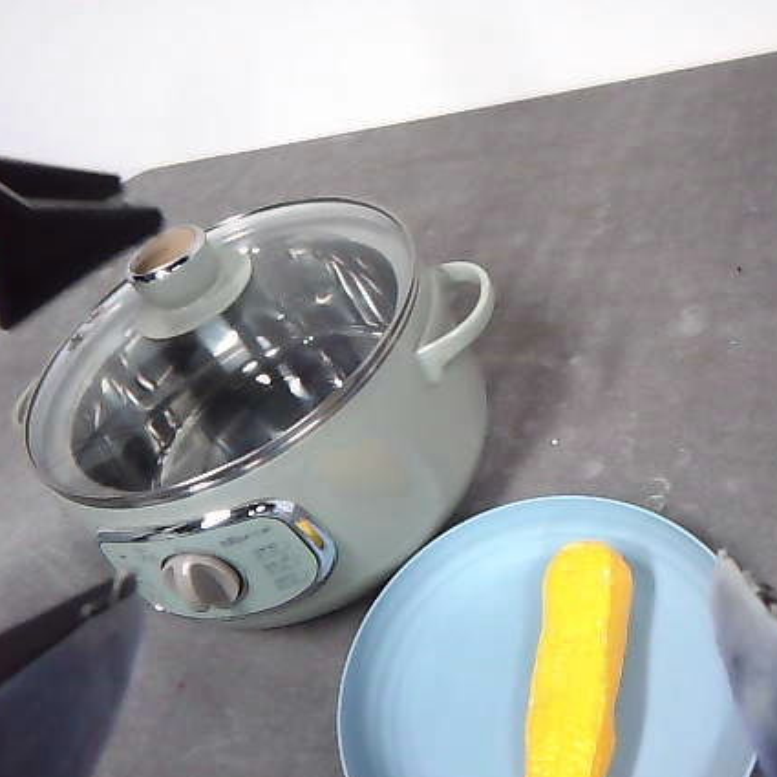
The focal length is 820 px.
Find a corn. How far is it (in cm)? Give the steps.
Location: (576, 682)
Opposite edges: (529, 685), (616, 696)
Size in pixels = sqrt((616 - 529)^2 + (696 - 685)^2) = 88 px
True size ≈ 3.7 cm
Distance from the camera = focal length * true size / size in pixels = 820 * 3.7 / 88 = 34.5 cm
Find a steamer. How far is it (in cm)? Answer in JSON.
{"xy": [366, 457], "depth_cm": 40.0}
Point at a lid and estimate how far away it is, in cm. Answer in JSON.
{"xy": [229, 348], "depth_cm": 52.7}
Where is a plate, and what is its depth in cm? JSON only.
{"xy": [421, 713], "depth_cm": 40.5}
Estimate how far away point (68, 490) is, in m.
0.411
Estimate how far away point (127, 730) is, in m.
0.467
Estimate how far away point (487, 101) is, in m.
0.831
